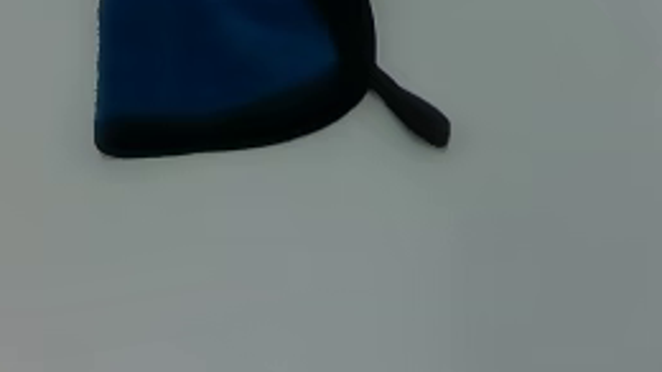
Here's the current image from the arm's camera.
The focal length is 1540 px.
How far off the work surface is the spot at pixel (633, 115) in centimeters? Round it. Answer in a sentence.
The spot at pixel (633, 115) is 0 cm above the work surface.
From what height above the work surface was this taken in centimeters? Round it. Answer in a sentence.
The lens's height over the work surface is 48 cm.
